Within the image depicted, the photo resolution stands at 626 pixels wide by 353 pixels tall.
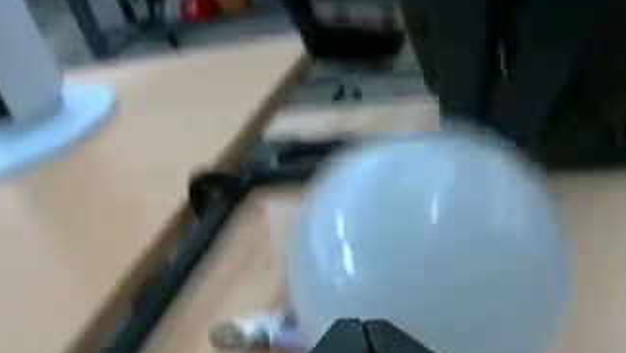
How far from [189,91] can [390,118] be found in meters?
0.432

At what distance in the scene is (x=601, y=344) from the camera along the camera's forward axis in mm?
424

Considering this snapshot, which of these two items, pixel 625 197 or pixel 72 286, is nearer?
pixel 625 197

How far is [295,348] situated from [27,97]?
2.446 feet

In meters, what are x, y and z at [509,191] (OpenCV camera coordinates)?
(0.042, 0.004, 0.136)

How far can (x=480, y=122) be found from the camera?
195 mm

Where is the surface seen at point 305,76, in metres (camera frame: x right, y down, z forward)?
(-0.013, -0.163, 1.054)

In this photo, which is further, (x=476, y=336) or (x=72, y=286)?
(x=72, y=286)

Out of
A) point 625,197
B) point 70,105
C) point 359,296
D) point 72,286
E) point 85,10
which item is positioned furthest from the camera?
point 85,10

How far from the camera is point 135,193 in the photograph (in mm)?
801

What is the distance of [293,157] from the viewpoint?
74.2 centimetres

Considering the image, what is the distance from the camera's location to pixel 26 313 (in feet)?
2.100

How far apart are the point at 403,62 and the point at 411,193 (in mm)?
144

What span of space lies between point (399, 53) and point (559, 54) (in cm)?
8.6

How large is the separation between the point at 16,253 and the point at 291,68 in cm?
50.9

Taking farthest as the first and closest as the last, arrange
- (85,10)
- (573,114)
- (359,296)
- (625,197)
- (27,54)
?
(85,10)
(27,54)
(625,197)
(573,114)
(359,296)

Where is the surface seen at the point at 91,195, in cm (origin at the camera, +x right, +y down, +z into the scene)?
(-29.7, 2.7, 83.2)

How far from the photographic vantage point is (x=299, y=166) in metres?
0.716

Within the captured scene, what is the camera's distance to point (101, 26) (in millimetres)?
3264

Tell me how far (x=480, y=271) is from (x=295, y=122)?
0.728m

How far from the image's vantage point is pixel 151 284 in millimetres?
643

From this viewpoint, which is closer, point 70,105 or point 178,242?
point 178,242

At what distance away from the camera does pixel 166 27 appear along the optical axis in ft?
9.454
